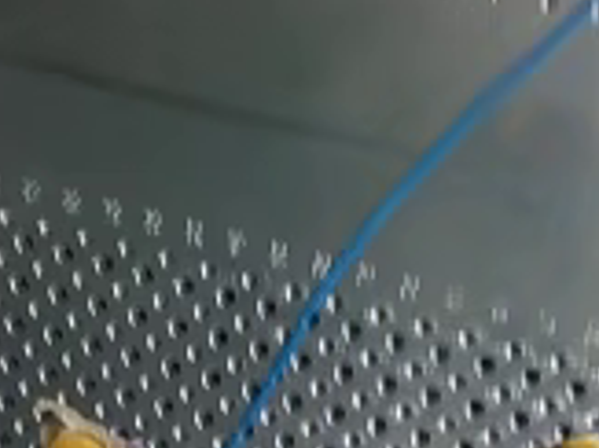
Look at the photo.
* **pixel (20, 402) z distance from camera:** 53.3 cm
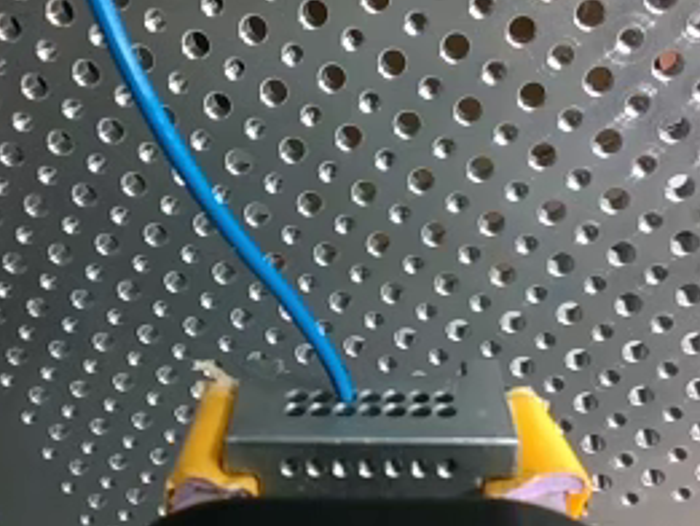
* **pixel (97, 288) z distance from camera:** 31.2 cm
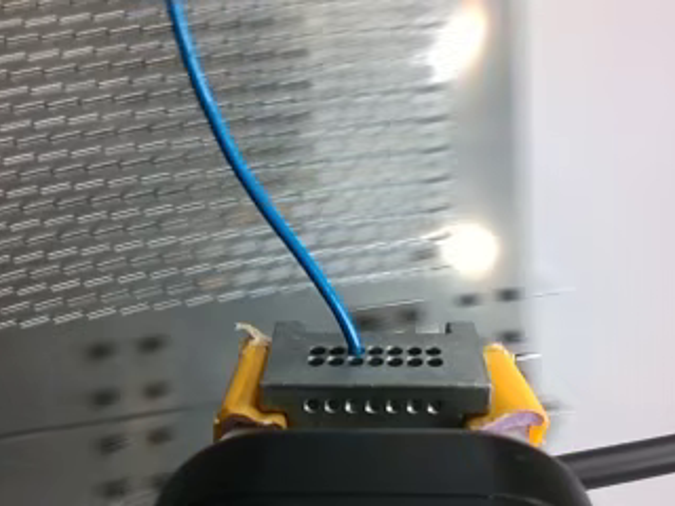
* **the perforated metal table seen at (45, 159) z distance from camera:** 40.6 cm
